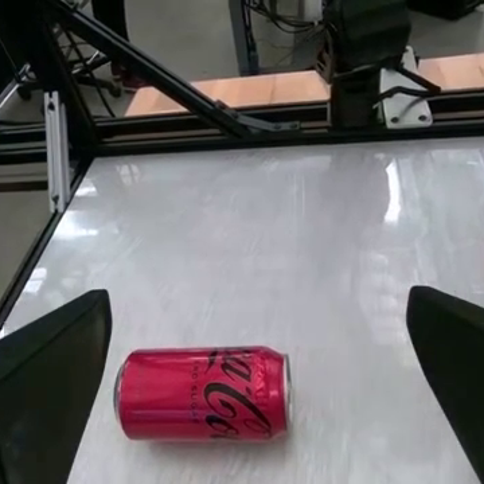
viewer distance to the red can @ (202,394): 296 millimeters.
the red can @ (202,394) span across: 61 millimeters.
